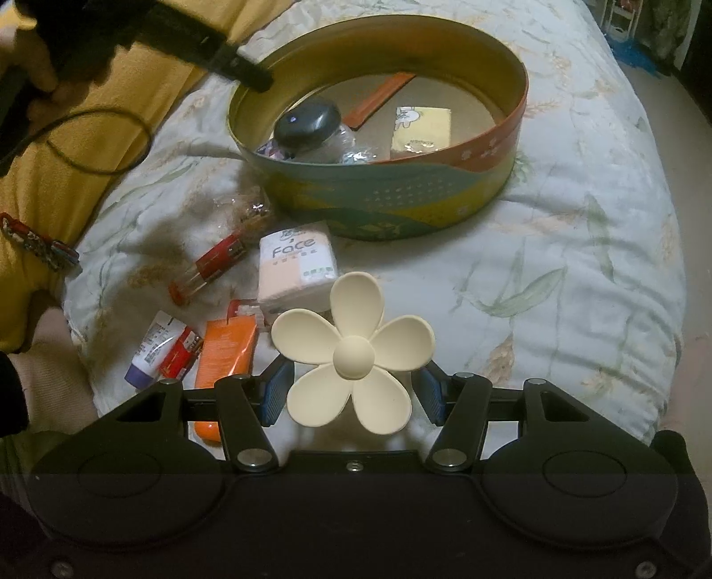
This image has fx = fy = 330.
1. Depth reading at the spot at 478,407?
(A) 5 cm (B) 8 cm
(B) 8 cm
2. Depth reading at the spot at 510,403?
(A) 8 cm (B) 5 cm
(A) 8 cm
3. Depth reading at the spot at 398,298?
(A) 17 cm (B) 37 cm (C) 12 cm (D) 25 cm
(D) 25 cm
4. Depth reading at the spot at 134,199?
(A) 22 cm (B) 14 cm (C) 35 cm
(C) 35 cm
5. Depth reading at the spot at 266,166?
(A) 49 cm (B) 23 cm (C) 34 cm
(B) 23 cm
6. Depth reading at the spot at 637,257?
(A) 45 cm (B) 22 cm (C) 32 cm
(B) 22 cm
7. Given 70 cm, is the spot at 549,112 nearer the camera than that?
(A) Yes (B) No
(A) Yes
